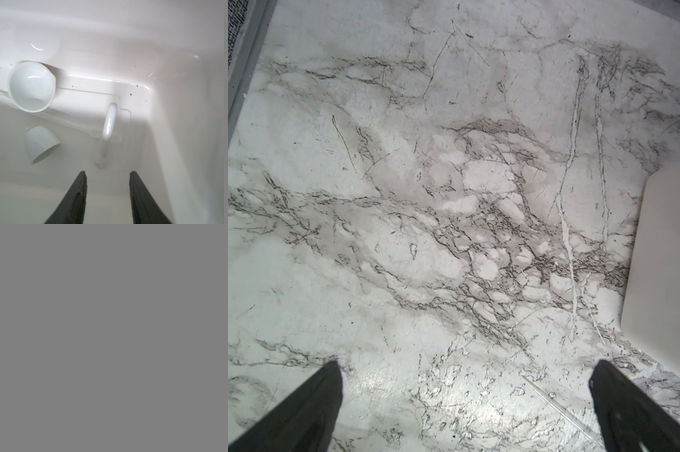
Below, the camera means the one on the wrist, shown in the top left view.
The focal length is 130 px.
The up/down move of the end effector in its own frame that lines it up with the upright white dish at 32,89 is 2.1 cm up.
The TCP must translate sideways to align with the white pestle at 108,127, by 0.2 cm to the right.
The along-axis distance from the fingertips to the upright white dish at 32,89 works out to 13.0 cm.
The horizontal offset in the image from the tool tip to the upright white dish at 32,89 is 12.0 cm to the left.
